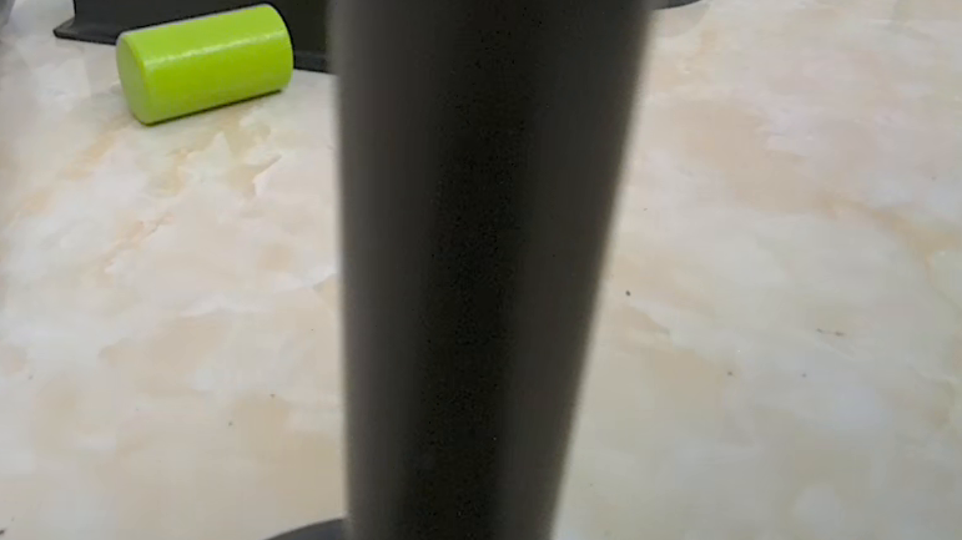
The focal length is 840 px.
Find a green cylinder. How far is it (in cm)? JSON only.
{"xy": [208, 61], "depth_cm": 30.0}
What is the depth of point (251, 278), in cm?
23.2
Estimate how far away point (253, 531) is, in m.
0.166
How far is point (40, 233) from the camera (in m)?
0.248
